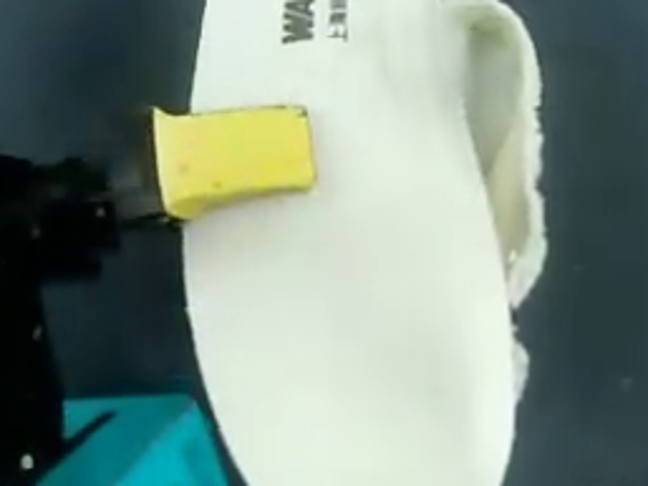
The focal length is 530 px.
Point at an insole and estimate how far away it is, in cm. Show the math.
Position in the image: (344, 182)
Opposite edges: (184, 230), (479, 176)
Size in the image = √((479 - 184)² + (230 - 176)²) = 300 px
Real size ≈ 7.9 cm
Distance from the camera = focal length × real size / size in the image = 530 × 7.9 / 300 = 14.0 cm
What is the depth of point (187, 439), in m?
0.320
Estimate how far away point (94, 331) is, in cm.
34.1
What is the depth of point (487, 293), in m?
0.134
